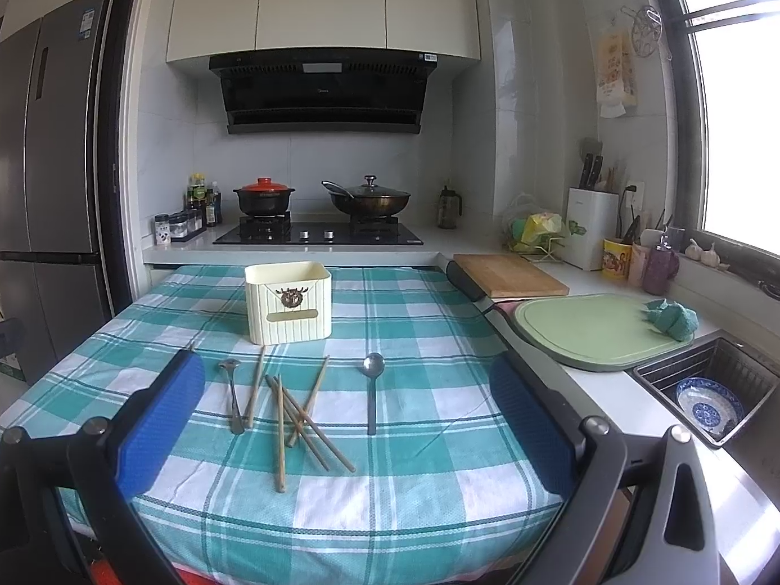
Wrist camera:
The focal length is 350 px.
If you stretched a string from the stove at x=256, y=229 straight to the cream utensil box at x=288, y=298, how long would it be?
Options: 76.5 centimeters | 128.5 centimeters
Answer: 76.5 centimeters
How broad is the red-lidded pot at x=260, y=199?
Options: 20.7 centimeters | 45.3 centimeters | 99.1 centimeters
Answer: 20.7 centimeters
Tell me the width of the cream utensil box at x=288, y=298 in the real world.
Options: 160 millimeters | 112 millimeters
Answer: 160 millimeters
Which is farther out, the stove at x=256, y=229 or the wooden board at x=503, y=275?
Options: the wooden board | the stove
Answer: the stove
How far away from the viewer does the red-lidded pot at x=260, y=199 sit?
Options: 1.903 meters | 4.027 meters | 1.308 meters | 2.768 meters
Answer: 1.308 meters
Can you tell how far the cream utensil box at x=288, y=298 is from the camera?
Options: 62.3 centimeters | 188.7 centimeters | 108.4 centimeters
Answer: 62.3 centimeters
